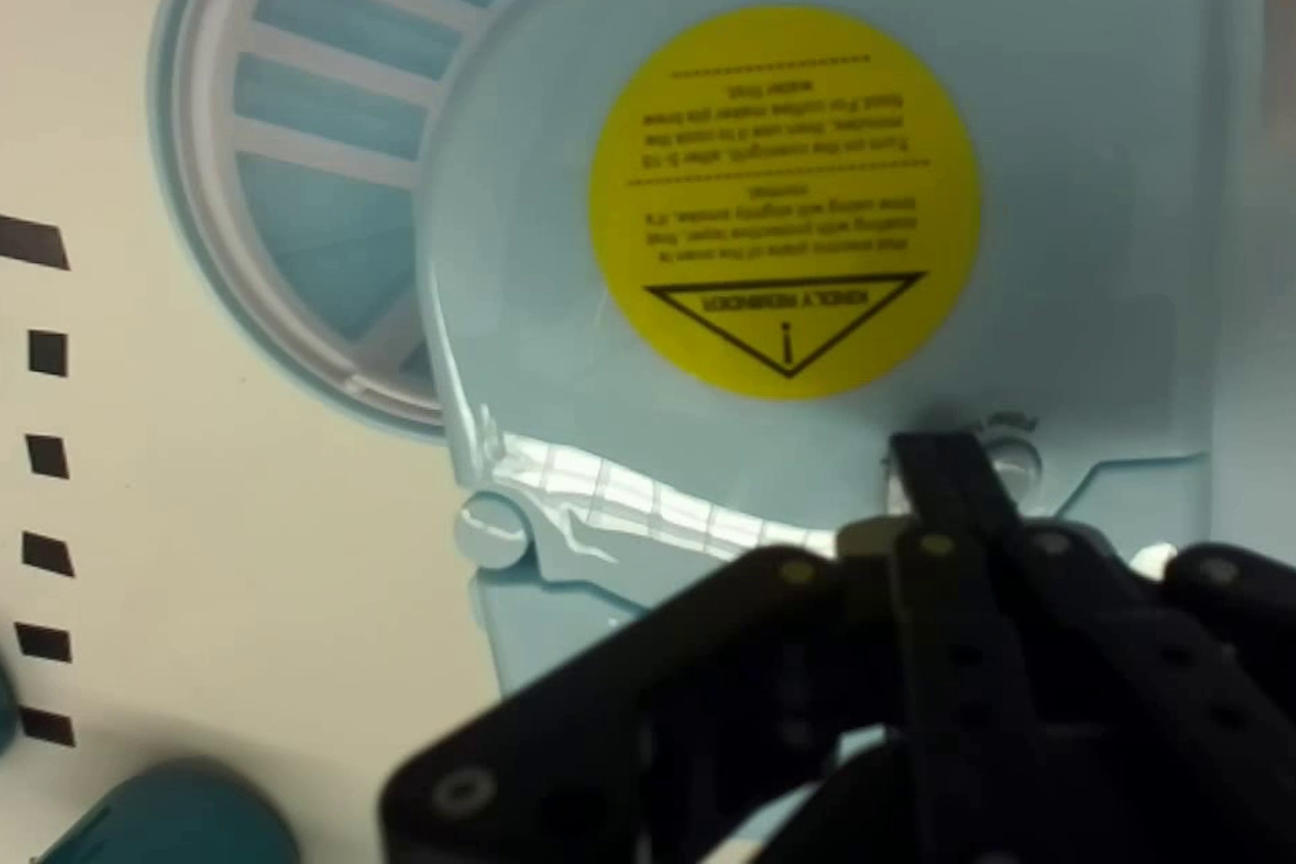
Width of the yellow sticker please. approx. 6.3 centimetres
